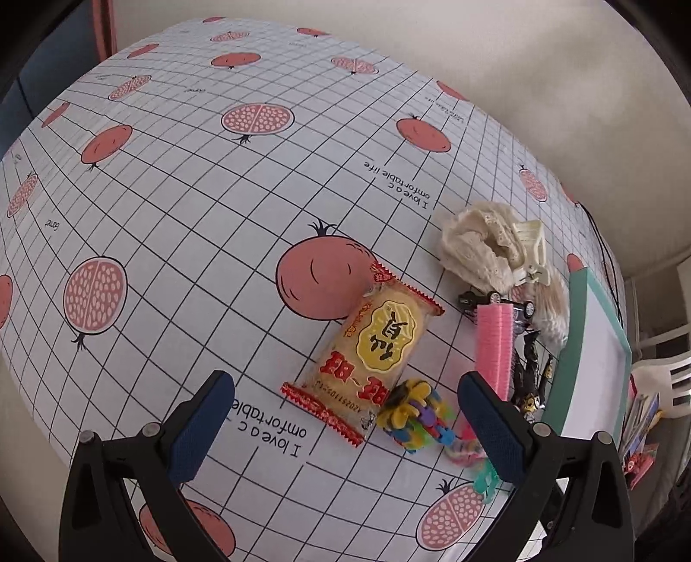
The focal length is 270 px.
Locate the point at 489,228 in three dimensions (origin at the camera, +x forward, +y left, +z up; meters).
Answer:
(0.188, -0.118, 0.056)

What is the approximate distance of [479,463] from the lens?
0.537 feet

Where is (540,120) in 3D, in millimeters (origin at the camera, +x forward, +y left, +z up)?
(322, -383, 345)

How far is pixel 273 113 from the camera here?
0.702ft

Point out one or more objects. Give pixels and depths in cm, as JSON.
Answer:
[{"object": "pomegranate-print desk", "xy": [182, 208], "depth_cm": 16.5}, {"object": "snack packet", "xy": [372, 350], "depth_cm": 14.3}]

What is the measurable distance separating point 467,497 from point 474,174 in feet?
1.076

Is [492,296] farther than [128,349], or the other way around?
[492,296]

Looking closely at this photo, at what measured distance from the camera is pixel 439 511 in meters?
0.145

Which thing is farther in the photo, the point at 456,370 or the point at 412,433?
the point at 456,370

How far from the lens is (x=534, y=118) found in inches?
12.87

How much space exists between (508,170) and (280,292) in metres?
0.347

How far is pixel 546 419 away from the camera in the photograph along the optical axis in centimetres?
18.3

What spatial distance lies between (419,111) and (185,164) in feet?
0.940

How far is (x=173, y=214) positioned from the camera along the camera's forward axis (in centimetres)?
16.2

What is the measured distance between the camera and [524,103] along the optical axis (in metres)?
0.315

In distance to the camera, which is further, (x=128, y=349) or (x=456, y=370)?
(x=456, y=370)

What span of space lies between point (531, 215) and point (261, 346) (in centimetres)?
34.6

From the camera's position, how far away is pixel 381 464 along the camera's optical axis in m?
0.149
